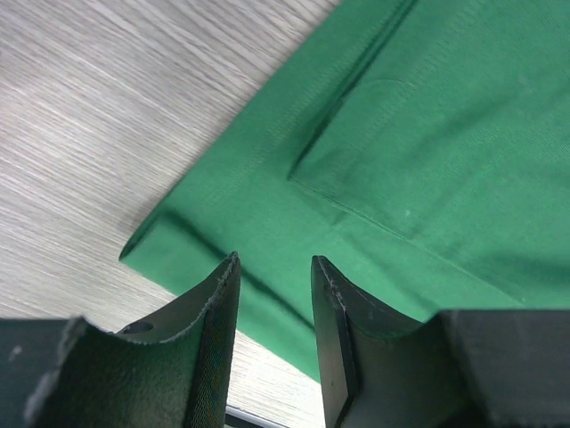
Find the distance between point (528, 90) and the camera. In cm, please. Point (528, 90) sits about 15.6 centimeters away.
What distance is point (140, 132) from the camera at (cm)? About 17.9 centimeters.
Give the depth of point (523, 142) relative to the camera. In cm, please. Somewhere near 16.9 centimeters.
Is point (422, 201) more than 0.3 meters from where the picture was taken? no
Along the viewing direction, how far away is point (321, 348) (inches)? The camera is 4.3 inches from point (321, 348).
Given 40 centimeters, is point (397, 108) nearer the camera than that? yes
